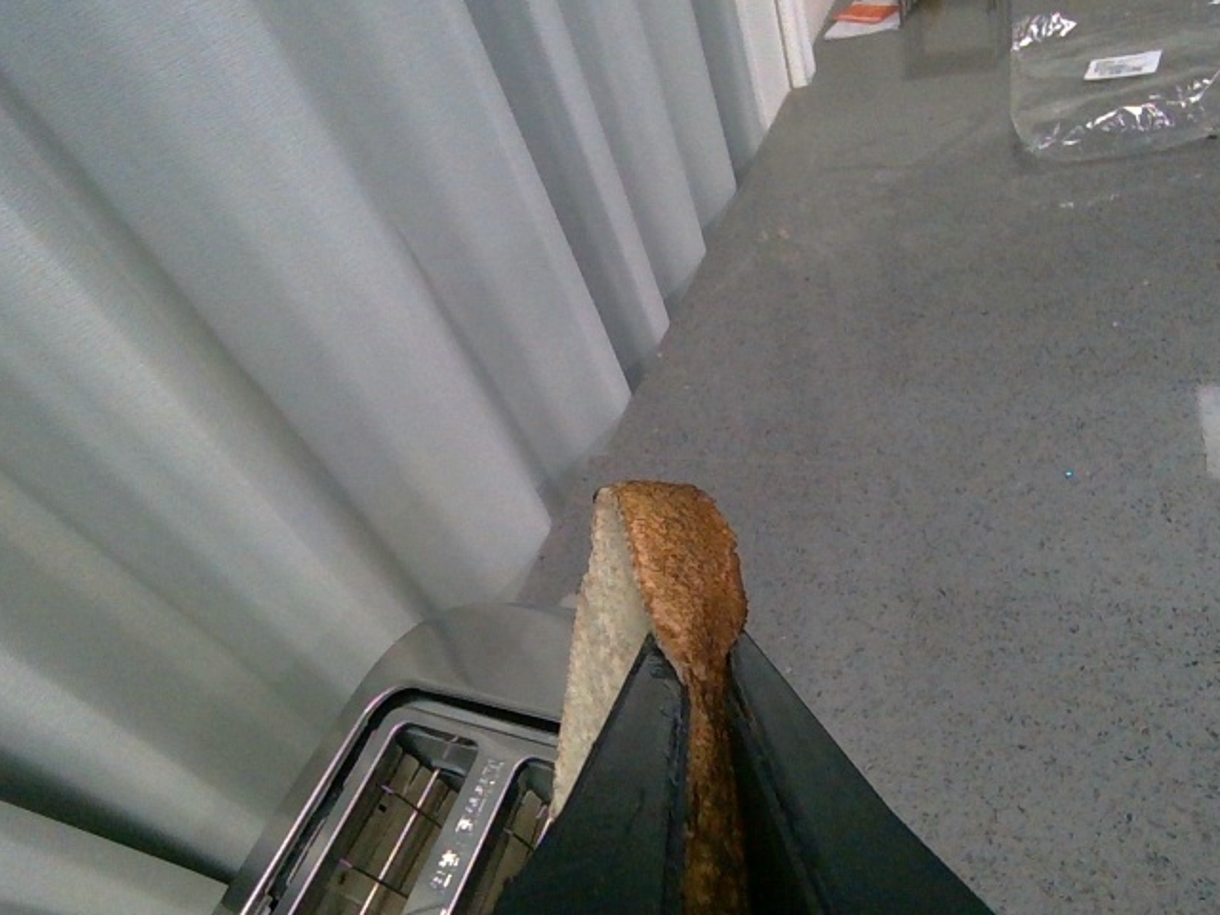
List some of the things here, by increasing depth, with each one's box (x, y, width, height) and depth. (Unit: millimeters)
- silver toaster: [215, 604, 359, 311]; 260 mm
- white curtain: [0, 0, 785, 879]; 407 mm

